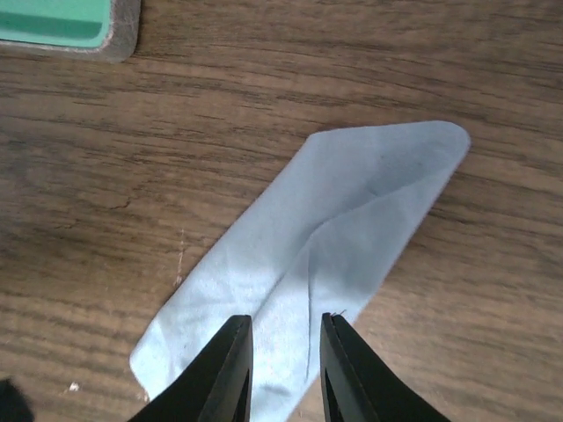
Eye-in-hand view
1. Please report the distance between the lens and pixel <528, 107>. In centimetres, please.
~10.6cm
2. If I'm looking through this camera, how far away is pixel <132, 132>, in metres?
~0.129m
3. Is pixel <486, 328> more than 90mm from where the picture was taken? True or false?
true
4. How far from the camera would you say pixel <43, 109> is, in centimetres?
~13.4cm
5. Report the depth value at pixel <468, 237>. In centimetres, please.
~11.5cm
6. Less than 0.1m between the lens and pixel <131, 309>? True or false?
false
